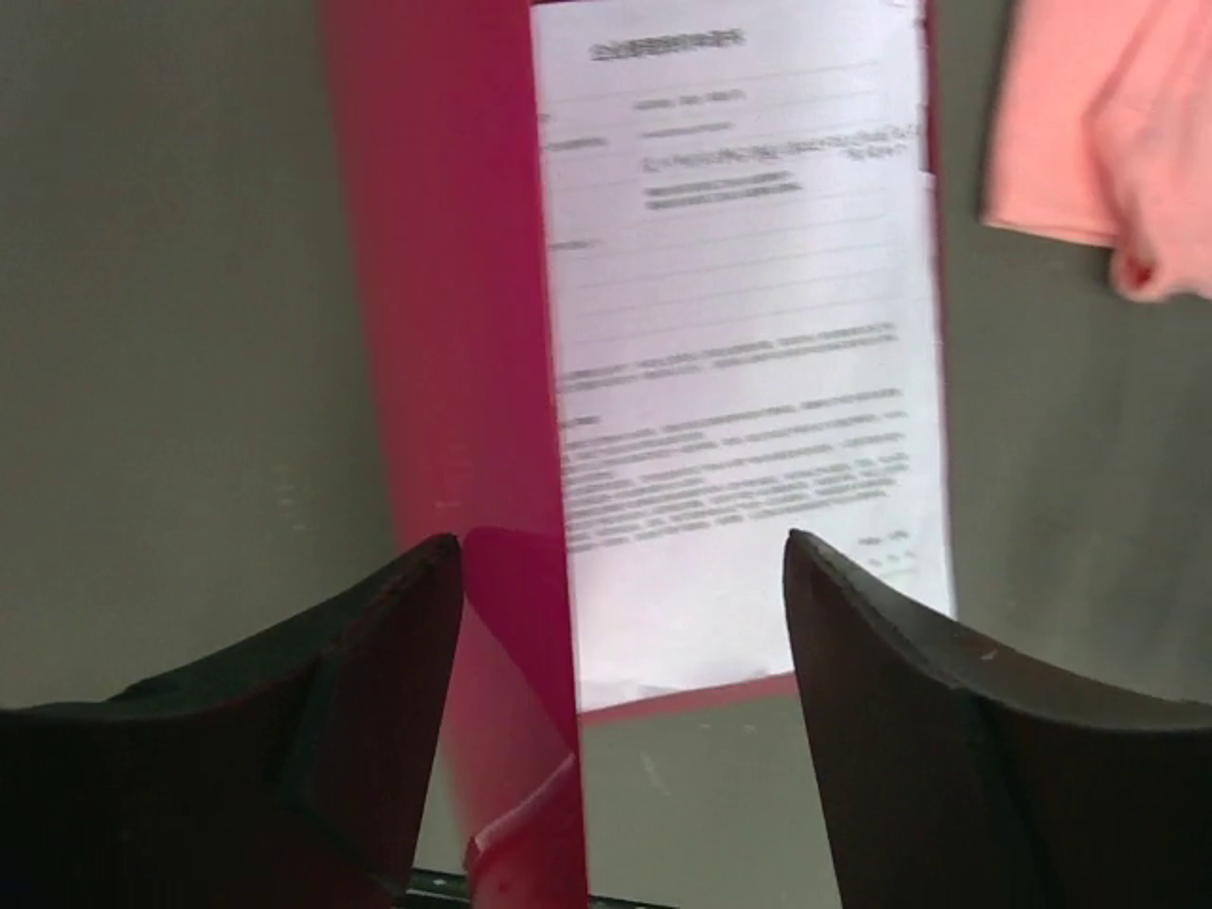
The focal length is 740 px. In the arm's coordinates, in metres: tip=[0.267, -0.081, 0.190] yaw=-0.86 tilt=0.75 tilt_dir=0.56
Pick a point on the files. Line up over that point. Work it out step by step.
Files: pixel (739, 341)
Where the gripper would land: (571, 448)
Error right in the picture ≈ 0.072 m
Error up in the picture ≈ 0.046 m
Picture right, in the arm's axes = (cos(yaw), sin(yaw)) = (cos(-0.86), sin(-0.86)) = (0.652, -0.758)
Picture up, in the arm's axes = (-sin(yaw), cos(yaw)) = (0.758, 0.652)
Move = error right · picture right + error up · picture up = 0.072 · (0.652, -0.758) + 0.046 · (0.758, 0.652) = (0.082, -0.025) m
New position = tip + move = (0.267, -0.081) + (0.082, -0.025) = (0.349, -0.106) m
Distance to move = √(0.082² + (-0.025)²) = 0.086 m
Lined up to begin with (within 0.02 m)? 0.086 ≥ 0.02, so no
